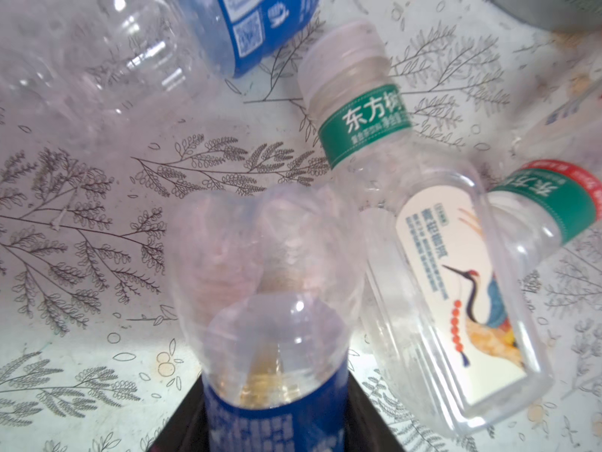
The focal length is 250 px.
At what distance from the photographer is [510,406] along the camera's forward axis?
0.104 m

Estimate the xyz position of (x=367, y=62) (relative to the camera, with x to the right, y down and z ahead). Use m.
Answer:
(0.027, -0.064, 0.112)

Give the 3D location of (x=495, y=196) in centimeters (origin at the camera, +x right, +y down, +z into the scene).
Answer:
(10.0, -1.4, 14.2)

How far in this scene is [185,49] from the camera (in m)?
0.134

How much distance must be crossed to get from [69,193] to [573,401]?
0.351 meters

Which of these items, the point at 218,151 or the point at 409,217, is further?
the point at 218,151

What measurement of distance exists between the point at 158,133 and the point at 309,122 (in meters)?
0.083

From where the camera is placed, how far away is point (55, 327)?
119 millimetres

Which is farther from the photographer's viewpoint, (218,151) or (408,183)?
(218,151)

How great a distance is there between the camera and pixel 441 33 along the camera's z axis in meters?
0.170

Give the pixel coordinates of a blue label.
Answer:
(276, 426)

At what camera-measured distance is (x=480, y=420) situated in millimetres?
101

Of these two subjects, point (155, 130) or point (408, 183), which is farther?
point (155, 130)

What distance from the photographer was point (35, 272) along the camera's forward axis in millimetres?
117

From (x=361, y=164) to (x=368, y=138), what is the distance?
0.033 feet

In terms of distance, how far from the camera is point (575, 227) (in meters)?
0.131

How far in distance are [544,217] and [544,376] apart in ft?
0.212

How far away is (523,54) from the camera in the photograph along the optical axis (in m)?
0.184
